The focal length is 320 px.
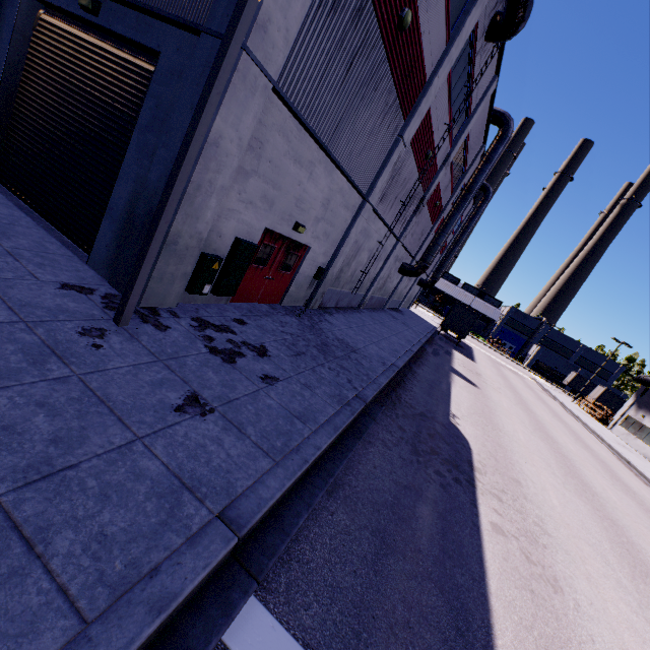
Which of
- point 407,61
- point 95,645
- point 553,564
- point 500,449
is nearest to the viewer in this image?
point 95,645

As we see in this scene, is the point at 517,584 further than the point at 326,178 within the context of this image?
No

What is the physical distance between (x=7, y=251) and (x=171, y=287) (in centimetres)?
269

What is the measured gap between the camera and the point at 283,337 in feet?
29.8

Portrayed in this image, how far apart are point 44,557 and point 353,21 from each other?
10049mm

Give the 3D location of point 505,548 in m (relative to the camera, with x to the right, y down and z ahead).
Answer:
(3.29, 4.08, 5.93)

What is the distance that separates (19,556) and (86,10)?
9612 millimetres

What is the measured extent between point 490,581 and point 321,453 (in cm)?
316

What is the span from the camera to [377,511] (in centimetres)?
507

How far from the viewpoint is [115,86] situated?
7.07 m

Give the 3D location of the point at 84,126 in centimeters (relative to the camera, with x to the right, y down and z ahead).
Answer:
(-553, -457, 749)

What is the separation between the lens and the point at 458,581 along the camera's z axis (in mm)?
4625

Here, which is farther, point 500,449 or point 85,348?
point 500,449

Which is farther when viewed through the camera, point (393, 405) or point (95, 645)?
point (393, 405)

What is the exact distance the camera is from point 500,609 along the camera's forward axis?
14.9 feet

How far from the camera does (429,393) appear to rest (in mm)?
12617

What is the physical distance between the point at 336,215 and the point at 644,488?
875 inches

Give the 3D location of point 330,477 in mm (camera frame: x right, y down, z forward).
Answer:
(88, 2397, 5098)

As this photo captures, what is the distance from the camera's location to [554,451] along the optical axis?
14.6 metres

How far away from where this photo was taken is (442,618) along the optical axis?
3955 mm

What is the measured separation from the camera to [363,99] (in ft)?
29.8

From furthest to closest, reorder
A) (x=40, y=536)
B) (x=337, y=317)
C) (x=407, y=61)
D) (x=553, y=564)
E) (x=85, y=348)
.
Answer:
1. (x=337, y=317)
2. (x=407, y=61)
3. (x=553, y=564)
4. (x=85, y=348)
5. (x=40, y=536)

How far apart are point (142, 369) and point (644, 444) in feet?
144
